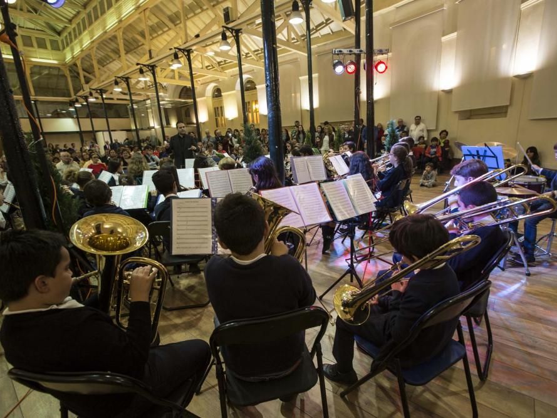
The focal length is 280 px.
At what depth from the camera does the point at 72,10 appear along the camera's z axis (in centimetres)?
1634

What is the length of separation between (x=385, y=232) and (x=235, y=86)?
16364 mm

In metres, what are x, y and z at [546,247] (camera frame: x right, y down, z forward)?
(3.51, 0.50, 3.61)

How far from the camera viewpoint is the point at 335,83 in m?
12.4

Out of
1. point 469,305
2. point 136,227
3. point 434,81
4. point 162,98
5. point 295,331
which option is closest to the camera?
point 295,331

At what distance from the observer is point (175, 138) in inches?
268

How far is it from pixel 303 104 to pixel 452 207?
12634 mm

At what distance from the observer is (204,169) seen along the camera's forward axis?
451 cm

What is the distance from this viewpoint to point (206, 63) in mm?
18934

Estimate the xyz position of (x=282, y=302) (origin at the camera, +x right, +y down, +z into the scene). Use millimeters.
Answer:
(18, 413, 1235)

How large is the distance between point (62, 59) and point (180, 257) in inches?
924

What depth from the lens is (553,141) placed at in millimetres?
6491

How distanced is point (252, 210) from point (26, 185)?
217 cm

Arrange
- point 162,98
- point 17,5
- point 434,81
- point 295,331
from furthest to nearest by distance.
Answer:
point 162,98, point 17,5, point 434,81, point 295,331

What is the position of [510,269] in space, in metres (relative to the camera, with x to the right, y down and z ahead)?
(2.66, 0.69, 3.15)

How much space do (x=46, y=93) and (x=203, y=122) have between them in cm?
1021

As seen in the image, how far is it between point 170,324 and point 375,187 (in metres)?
3.55

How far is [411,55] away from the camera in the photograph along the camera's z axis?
9.47 metres

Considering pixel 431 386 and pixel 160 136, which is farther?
pixel 160 136

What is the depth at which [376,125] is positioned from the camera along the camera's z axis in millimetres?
10630

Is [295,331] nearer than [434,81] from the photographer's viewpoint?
Yes

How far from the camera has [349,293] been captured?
1470 millimetres
